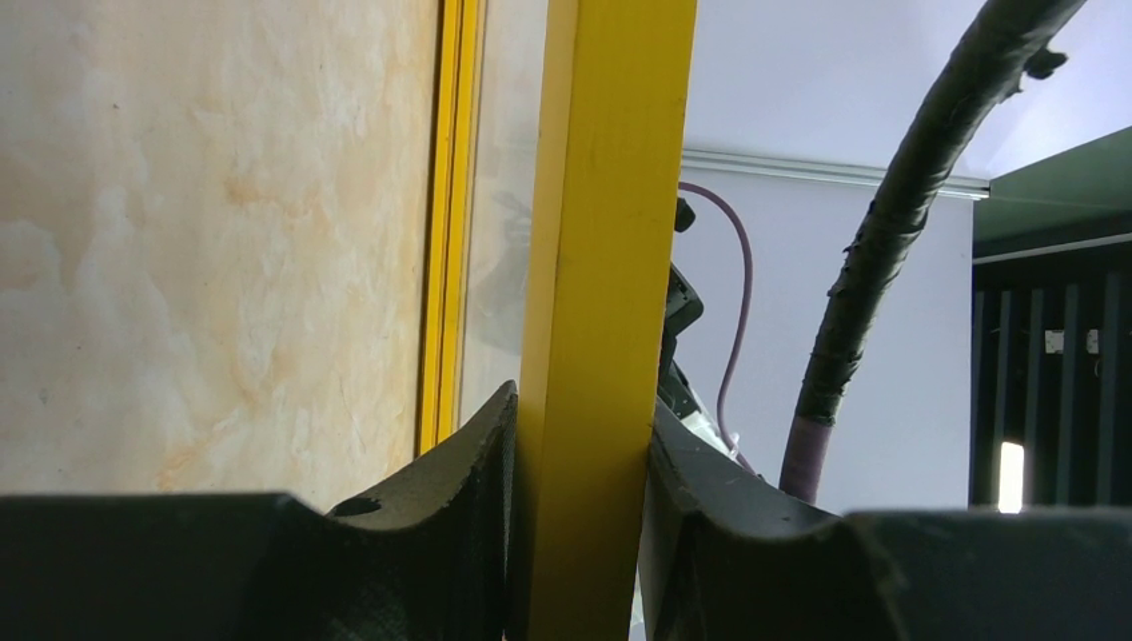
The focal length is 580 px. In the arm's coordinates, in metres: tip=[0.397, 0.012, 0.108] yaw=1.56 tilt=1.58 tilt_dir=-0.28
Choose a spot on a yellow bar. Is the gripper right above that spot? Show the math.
Yellow bar: at (618, 43)
Spot straight below the gripper: (206, 388)
Offset right in the image ≈ 0.083 m
Offset up in the image ≈ -0.028 m (as if seen from straight overhead; perspective puts the point's pixel above the landing spot)
Image right, in the arm's axes = (cos(yaw), sin(yaw)) = (cos(1.56), sin(1.56)) = (0.011, 1.000)
Image up, in the arm's axes = (-sin(yaw), cos(yaw)) = (-1.000, 0.011)
Move = offset right × image right + offset up × image up = 0.083 × (0.011, 1.000) + (-0.028) × (-1.000, 0.011) = (0.029, 0.083) m
New position = tip + move = (0.397, 0.012) + (0.029, 0.083) = (0.426, 0.095) m
Length of the move = √(0.029² + 0.083²) = 0.088 m
Lined up (within 0.02 m)? 0.088 ≥ 0.02, so no
